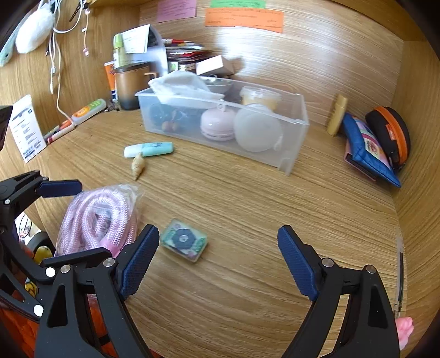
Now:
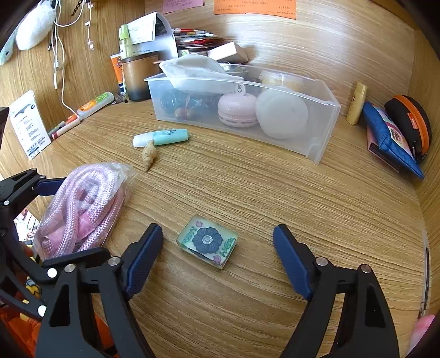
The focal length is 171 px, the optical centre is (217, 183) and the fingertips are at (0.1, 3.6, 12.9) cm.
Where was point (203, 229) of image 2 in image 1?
[180, 230]
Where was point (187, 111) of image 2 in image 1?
[173, 124]
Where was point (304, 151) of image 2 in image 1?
[276, 163]
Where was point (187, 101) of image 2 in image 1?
[173, 115]
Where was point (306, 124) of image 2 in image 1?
[278, 139]
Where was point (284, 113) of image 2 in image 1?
[258, 130]
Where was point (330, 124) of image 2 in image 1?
[300, 140]
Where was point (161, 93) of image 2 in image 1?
[149, 107]
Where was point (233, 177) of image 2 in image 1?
[209, 187]
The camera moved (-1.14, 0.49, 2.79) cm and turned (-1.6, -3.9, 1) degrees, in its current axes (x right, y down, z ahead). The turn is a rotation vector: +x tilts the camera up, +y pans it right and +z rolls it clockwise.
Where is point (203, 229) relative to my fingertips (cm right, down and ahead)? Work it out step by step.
In image 1: (180, 230)
Lens distortion: too large to triangulate
Estimated depth: about 11.3 cm
Right of the camera = (x - centre x) * depth / focal length = (203 - 217) * 11.3 / 171 = -0.9 cm
Down from the camera = (y - centre y) * depth / focal length = (229 - 183) * 11.3 / 171 = 3.0 cm
Offset = (right, down, depth) - fingertips = (-0.9, 3.0, 11.3) - (0.1, 3.6, 12.9) = (-1.0, -0.6, -1.6) cm
Is that point where the fingertips would close? yes
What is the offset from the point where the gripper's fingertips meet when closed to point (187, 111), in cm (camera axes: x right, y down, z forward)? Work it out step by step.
In image 1: (173, 124)
Lens distortion: too large to triangulate
Estimated depth: about 22.3 cm
Right of the camera: about -4.2 cm
Down from the camera: about -10.2 cm
Offset = (right, down, depth) - fingertips = (-4.2, -10.2, 22.3) - (0.1, 3.6, 12.9) = (-4.3, -13.8, 9.4) cm
Is that point where the fingertips would close? no
